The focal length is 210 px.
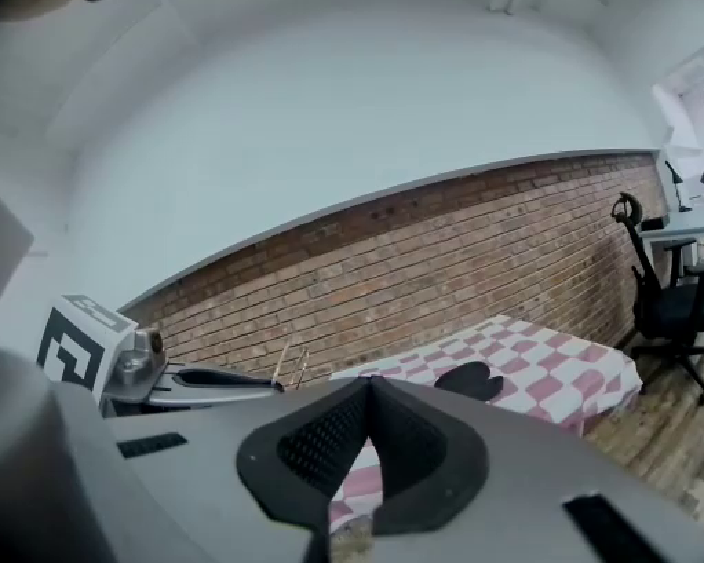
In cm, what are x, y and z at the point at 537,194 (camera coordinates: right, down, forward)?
(97.7, -46.6, 80.5)

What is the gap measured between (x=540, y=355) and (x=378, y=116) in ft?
3.467

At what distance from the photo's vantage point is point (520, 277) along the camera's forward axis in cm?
83.0

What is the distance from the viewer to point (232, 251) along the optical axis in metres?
0.844

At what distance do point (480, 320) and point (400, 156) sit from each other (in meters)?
0.804

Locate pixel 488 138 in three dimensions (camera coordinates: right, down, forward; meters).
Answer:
(0.589, -0.641, 0.693)

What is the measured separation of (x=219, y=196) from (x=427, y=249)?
93.6 cm

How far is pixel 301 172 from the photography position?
76.7 centimetres

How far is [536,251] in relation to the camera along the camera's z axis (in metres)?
0.817

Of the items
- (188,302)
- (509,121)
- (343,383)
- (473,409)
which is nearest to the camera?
(473,409)

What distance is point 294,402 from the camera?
80 mm

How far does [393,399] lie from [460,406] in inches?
1.13

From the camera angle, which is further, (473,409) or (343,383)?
(343,383)

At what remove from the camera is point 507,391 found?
15.61 inches

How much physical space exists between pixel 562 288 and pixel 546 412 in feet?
3.083

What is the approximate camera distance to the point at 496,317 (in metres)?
0.817

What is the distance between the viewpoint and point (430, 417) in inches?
2.55

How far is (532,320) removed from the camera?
0.827m

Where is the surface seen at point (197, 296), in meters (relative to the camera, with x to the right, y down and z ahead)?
(-0.808, 0.081, 0.980)

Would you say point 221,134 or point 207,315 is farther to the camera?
point 207,315

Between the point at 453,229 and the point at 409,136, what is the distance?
445 millimetres

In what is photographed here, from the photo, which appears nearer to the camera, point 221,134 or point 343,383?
point 343,383

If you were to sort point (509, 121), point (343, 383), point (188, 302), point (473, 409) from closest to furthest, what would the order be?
point (473, 409), point (343, 383), point (509, 121), point (188, 302)
